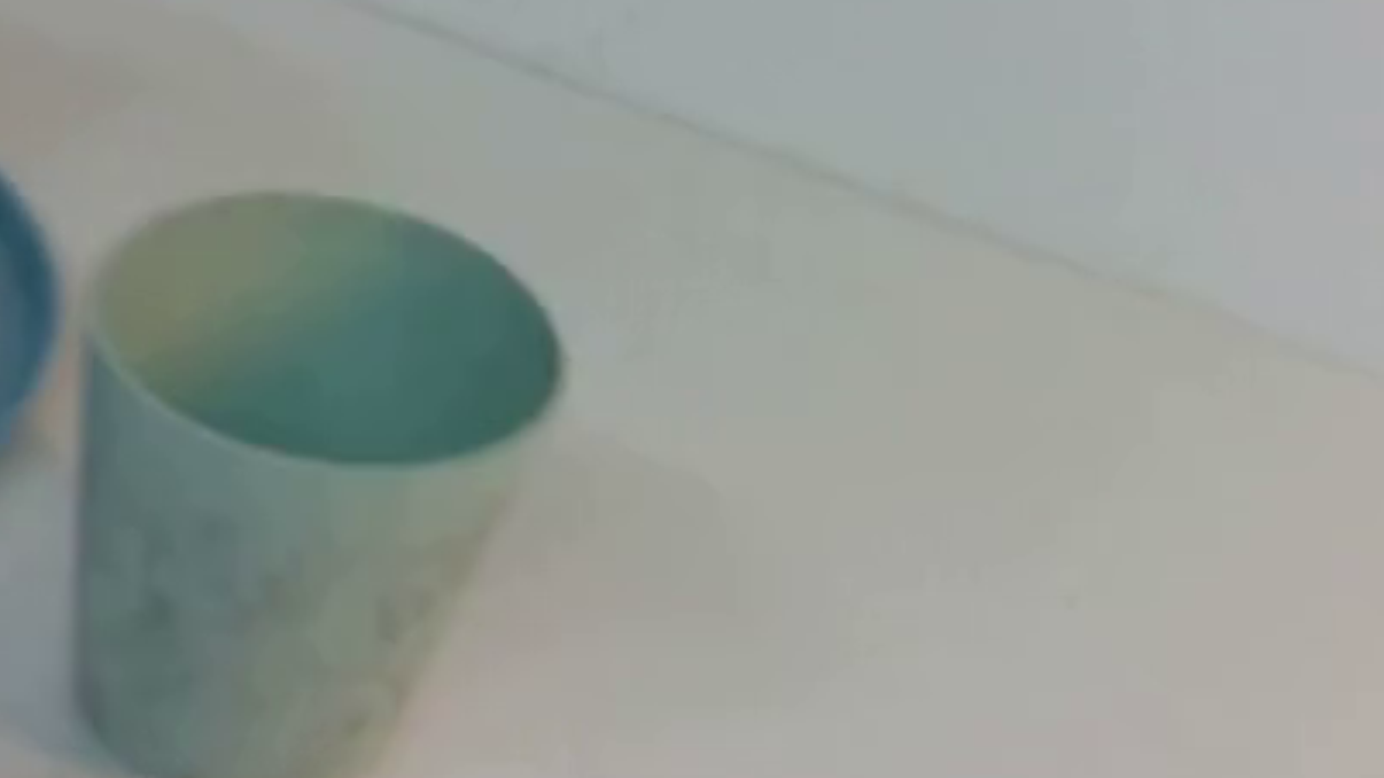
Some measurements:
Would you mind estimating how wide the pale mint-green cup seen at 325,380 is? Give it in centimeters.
Around 6.4 cm across.

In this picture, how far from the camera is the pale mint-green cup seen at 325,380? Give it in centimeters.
That's 37.8 cm.

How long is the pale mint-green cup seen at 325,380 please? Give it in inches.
Around 4.1 in long.

